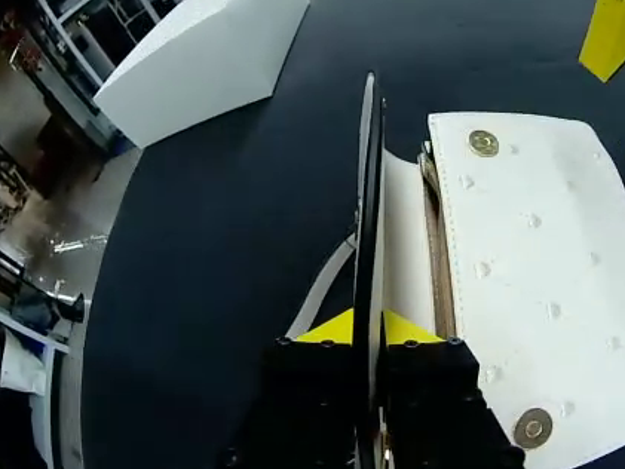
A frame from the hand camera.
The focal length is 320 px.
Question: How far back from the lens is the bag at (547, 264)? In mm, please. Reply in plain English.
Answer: The estimated depth of the bag at (547, 264) from the camera is 114 mm.

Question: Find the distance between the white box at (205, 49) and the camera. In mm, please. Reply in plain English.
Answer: The white box at (205, 49) appears at a camera distance of 352 mm.

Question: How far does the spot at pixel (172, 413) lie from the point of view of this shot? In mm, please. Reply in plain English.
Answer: The distance between the lens and the spot at pixel (172, 413) is 250 mm.

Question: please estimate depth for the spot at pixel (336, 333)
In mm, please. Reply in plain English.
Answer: Measured from the camera, the spot at pixel (336, 333) is 105 mm away.

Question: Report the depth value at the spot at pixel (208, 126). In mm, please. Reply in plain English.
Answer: The distance between the lens and the spot at pixel (208, 126) is 449 mm.

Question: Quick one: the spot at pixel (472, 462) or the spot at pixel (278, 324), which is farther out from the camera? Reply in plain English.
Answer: Of the spot at pixel (278, 324) and the spot at pixel (472, 462), the camera is farther from the spot at pixel (278, 324).

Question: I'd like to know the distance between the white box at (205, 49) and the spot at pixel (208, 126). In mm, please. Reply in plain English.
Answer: The distance separating the white box at (205, 49) and the spot at pixel (208, 126) is roughly 126 mm.

